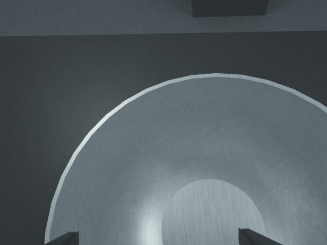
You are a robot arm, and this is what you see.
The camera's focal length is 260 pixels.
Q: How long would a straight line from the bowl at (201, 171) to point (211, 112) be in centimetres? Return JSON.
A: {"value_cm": 5.3}
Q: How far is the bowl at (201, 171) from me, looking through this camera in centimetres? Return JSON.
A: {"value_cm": 22.1}
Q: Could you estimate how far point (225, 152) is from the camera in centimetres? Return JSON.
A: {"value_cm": 21.6}
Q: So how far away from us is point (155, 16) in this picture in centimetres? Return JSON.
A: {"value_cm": 165.4}
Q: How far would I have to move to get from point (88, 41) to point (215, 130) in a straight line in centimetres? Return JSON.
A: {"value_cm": 20.5}
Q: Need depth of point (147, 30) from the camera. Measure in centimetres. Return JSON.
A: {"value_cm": 161.1}
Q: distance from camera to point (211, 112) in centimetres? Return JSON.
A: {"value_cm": 20.4}
